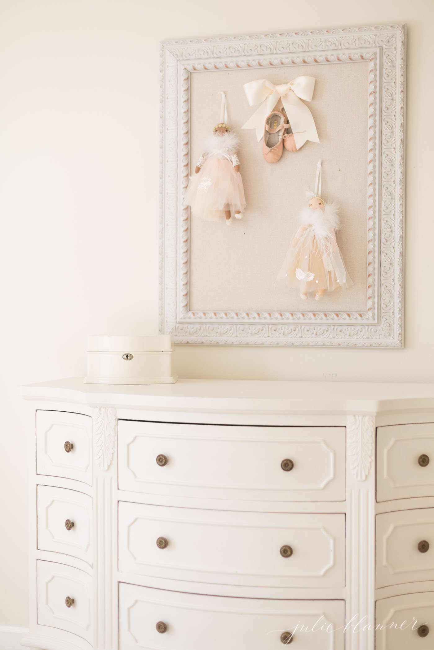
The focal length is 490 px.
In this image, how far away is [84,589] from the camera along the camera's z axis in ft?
5.46

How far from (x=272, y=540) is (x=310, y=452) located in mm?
285

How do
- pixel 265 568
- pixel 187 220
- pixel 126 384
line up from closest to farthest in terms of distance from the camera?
pixel 265 568 < pixel 126 384 < pixel 187 220

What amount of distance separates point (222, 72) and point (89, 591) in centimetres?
201

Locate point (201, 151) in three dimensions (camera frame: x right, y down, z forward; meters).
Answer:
(-0.07, -0.72, 2.05)

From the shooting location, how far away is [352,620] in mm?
1452

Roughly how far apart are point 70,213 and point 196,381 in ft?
3.09

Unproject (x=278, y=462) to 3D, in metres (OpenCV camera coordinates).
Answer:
(0.18, 0.41, 1.46)

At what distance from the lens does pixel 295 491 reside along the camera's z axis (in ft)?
4.79

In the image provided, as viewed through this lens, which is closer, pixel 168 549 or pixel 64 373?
pixel 168 549

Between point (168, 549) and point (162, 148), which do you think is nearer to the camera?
point (168, 549)

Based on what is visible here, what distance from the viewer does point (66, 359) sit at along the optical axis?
2.17 metres

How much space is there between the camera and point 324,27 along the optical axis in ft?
6.43

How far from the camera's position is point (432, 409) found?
4.93 feet

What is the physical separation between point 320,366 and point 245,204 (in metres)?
0.72

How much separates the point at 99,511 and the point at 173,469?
29cm

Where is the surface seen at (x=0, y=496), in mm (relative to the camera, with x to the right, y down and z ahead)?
(-966, 764, 2203)

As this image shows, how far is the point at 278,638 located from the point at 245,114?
6.13 ft

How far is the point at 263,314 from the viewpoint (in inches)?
78.9

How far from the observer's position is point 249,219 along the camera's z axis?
2.01 metres

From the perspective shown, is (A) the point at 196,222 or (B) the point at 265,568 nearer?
(B) the point at 265,568

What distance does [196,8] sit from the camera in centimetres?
204

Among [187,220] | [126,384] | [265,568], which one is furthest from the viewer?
[187,220]
